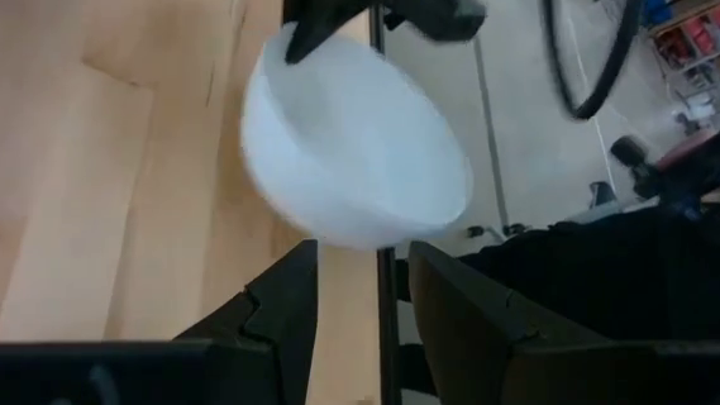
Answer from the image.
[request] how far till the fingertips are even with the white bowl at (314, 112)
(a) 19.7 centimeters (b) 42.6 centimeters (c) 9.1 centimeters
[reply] (a) 19.7 centimeters
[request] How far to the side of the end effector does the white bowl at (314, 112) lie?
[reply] left: 2.0 centimeters
